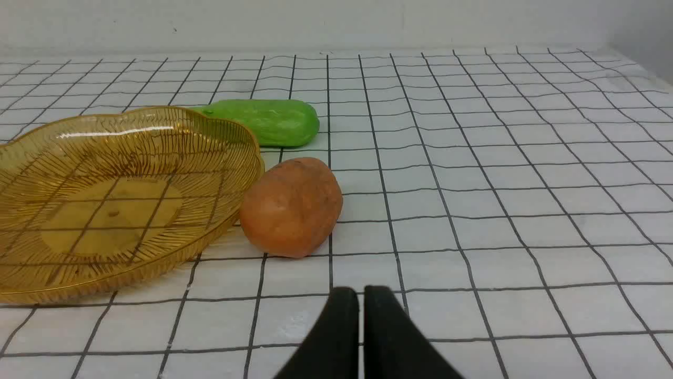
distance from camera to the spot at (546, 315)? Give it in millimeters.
299 millimeters
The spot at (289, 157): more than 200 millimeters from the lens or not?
yes
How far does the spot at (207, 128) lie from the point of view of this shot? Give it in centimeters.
45.4 centimeters
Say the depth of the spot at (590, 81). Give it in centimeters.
62.2 centimeters
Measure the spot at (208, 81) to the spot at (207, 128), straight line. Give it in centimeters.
21.4 centimeters
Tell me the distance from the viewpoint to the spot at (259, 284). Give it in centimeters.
32.5 centimeters
